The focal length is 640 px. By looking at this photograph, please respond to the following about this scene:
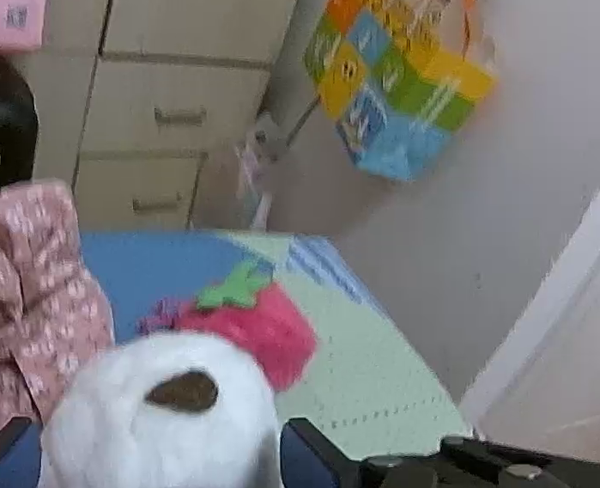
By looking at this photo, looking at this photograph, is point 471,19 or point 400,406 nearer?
point 400,406

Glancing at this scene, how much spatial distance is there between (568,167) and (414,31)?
243mm

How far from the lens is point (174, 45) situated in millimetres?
1008

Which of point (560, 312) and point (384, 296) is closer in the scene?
point (560, 312)

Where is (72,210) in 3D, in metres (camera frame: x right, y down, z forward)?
(-0.084, -0.013, 0.228)

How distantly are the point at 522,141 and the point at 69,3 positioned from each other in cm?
65.2

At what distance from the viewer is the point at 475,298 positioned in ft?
2.69

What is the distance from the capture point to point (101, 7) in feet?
2.92

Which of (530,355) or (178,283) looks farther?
(530,355)

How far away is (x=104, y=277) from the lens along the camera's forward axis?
0.975ft

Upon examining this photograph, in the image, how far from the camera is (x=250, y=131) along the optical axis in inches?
45.87

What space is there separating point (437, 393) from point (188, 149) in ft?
3.01

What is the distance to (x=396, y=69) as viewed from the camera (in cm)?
77.0

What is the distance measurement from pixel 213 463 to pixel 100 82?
92.2cm

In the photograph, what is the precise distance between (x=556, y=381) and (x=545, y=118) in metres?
0.43

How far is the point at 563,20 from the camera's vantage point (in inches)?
27.11

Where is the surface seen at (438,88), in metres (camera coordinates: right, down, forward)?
(0.172, -0.186, 0.748)

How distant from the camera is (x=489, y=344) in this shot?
0.80 m

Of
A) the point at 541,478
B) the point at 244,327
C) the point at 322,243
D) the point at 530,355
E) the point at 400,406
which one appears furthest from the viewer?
the point at 530,355

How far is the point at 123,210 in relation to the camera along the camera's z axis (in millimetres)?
1163

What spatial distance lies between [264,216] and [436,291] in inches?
14.69

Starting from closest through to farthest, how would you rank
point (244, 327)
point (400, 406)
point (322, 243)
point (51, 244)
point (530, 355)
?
point (51, 244)
point (244, 327)
point (400, 406)
point (322, 243)
point (530, 355)

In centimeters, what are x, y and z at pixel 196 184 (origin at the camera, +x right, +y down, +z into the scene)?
(-19.6, -11.6, 122.2)
